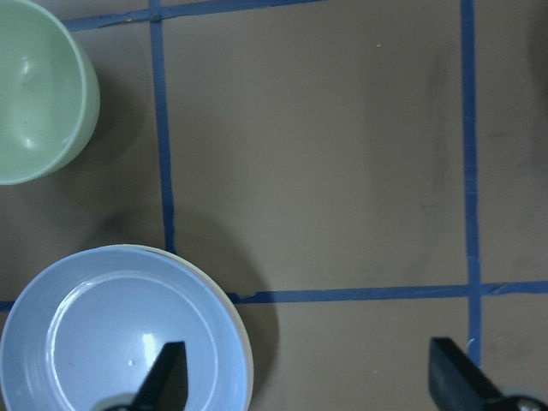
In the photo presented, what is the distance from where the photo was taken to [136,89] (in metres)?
0.33

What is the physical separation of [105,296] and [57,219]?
3.22 inches

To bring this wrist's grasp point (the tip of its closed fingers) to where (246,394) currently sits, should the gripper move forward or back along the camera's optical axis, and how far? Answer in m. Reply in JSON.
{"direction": "forward", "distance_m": 0.145}

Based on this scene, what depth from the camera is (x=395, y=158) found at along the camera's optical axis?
1.023 ft

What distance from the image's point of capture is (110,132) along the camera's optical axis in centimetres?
33.4

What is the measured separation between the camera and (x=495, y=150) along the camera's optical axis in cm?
30.3

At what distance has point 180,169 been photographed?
0.33 meters

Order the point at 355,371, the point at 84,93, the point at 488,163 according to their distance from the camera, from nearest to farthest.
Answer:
the point at 84,93
the point at 488,163
the point at 355,371

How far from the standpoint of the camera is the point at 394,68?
306mm

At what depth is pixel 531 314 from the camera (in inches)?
12.18

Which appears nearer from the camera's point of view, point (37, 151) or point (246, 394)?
point (246, 394)

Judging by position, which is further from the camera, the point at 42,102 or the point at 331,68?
the point at 42,102

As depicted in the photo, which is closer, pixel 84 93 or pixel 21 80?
pixel 84 93

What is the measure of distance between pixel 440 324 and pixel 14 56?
1.360ft

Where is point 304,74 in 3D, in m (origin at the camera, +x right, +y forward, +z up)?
(0.020, 0.314, 0.102)

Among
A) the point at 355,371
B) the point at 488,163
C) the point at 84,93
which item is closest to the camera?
the point at 84,93

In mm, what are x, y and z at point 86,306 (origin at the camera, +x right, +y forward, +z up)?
(-163, 334, -87)

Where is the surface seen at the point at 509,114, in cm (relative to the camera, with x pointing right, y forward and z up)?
(17.5, 30.0, 6.7)

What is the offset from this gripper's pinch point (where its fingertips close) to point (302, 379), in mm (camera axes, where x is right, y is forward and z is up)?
(9, 174, -89)

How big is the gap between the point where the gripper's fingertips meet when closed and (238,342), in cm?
15.5

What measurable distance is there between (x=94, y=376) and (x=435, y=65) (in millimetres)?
380

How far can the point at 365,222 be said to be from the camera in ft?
1.04

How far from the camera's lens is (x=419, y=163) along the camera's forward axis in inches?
12.20

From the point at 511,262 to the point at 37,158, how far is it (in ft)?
1.29

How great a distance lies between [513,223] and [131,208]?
309mm

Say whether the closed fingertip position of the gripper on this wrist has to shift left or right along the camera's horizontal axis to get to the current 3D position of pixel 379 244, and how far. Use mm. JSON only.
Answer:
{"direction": "right", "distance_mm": 70}

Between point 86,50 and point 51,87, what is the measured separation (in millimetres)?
43
